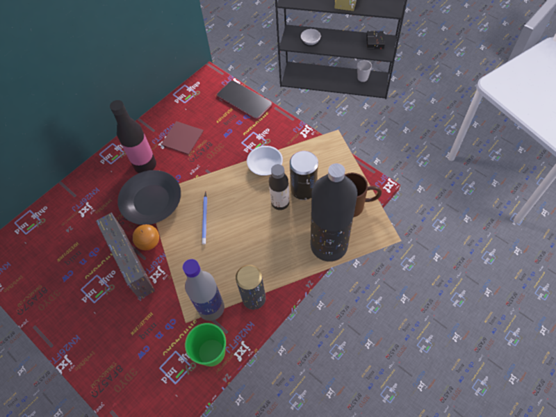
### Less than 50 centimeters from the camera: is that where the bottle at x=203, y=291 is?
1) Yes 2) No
2)

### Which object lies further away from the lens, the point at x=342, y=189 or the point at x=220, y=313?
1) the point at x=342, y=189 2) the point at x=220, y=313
2)

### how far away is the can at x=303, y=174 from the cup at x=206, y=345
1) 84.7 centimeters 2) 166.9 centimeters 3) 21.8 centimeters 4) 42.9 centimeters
4)

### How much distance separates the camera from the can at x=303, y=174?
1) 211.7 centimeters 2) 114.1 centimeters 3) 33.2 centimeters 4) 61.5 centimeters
2)

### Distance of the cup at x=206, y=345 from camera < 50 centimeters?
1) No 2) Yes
1)

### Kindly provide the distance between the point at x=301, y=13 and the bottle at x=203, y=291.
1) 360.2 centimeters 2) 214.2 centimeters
2)

